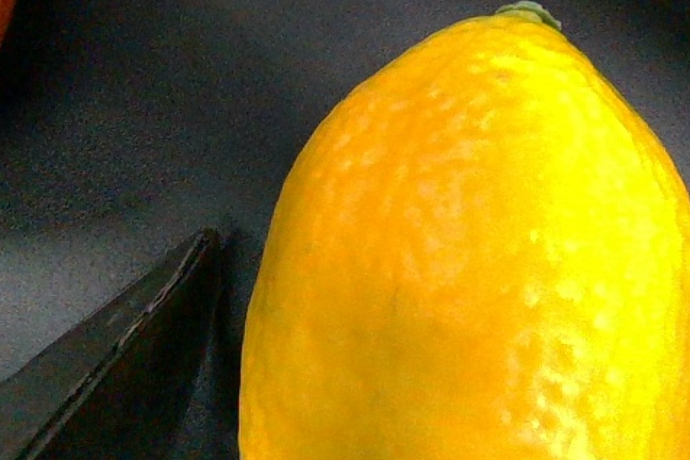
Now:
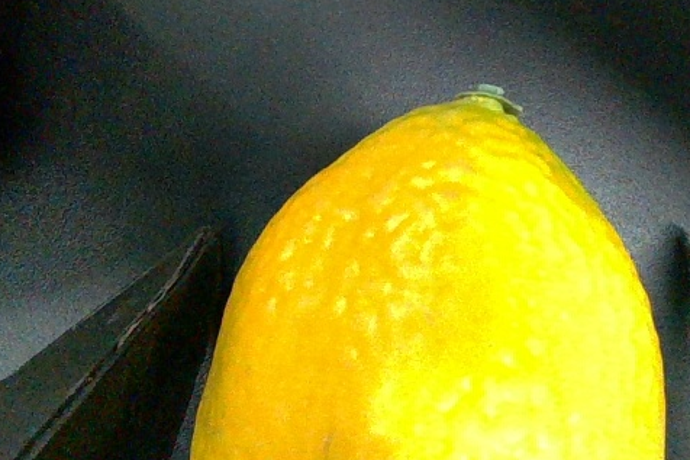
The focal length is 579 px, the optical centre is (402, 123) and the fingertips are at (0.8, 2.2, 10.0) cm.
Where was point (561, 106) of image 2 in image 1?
[595, 52]
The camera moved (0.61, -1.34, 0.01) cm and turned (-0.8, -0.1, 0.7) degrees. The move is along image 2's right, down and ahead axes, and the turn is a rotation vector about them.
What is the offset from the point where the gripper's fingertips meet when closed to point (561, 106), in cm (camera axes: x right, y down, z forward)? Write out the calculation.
Match in image 1: (595, 52)
Lens distortion: small
Without the rotation = (595, 52) rotated by (0.8, 0.1, -0.7) degrees = (596, 41)
Disparity in y = 41 - 106 = -65 px
Pixels from centre = 41 - 123 = -82 px
Depth = (focal length * move down - pixels from centre * move ahead) / disparity = (579 * (-1.34) - (-82) * 0.01) / (-65) = (-775.86 - (-0.82)) / (-65) = -775.04 / (-65) = 11.9 cm
Right of the camera = (x - centre x) * depth / focal length = (561 - 402) * 11.9 / 579 = 3.3 cm
Down from the camera = (y - centre y) * depth / focal length = (106 - 123) * 11.9 / 579 = -0.3 cm
From the fingertips = (right, down, depth) - fingertips = (3.3, -0.3, 11.9) - (0.8, 2.2, 10.0) = (2.5, -2.5, 1.9) cm
Is that point where the fingertips would close? no
